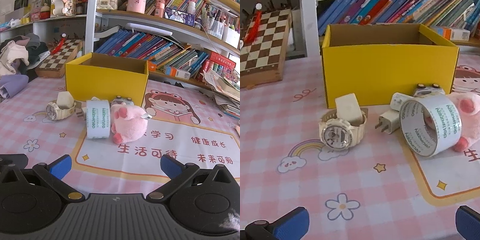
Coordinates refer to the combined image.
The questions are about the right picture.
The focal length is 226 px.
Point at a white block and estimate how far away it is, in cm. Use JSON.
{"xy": [348, 108], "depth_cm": 31.1}
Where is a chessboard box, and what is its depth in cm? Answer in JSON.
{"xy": [262, 48], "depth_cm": 47.6}
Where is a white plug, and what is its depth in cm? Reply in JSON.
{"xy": [389, 123], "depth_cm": 34.1}
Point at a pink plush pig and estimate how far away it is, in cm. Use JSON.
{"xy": [471, 114], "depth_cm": 29.8}
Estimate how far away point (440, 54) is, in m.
0.361
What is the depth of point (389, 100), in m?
0.410
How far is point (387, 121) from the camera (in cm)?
34.3
